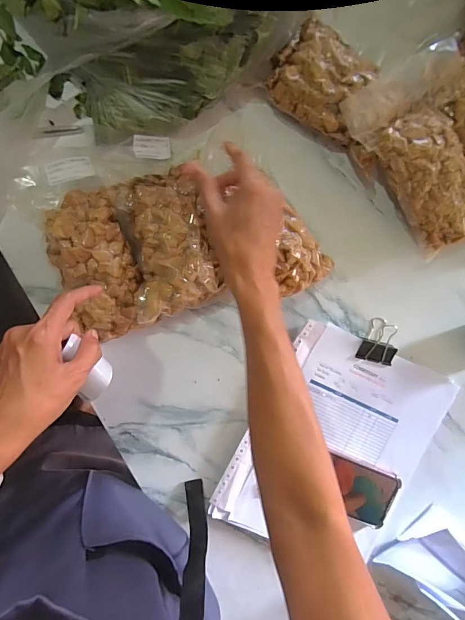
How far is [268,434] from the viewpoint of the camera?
322mm

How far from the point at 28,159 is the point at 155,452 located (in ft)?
1.313

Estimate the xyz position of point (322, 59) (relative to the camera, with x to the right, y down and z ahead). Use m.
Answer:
(0.100, -0.276, 0.412)

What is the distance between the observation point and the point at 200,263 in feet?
1.374

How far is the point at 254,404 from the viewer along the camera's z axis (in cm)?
33.8

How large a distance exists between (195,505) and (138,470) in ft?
0.293

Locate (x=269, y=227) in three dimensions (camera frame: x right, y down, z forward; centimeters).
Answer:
(3.4, -7.5, 33.9)

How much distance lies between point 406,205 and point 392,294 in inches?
4.75

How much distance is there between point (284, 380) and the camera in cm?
32.2

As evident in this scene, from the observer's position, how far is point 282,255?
0.415 m

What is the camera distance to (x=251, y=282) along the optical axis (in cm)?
33.1

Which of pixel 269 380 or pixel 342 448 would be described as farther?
pixel 342 448

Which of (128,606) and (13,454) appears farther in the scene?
(128,606)

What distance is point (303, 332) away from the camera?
0.480 metres

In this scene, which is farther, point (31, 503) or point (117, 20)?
point (31, 503)

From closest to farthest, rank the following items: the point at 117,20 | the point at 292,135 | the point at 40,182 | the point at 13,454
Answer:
the point at 13,454 < the point at 117,20 < the point at 40,182 < the point at 292,135

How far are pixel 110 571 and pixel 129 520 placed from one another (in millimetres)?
78

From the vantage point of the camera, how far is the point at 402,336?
20.22 inches

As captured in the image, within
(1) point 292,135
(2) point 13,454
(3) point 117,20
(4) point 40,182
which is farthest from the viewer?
(1) point 292,135

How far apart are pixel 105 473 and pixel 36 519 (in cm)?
9.9

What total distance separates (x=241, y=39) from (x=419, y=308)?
15.42 inches

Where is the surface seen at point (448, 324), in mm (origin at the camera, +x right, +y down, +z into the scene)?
(303, 20, 524)

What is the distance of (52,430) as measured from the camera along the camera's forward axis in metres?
0.741
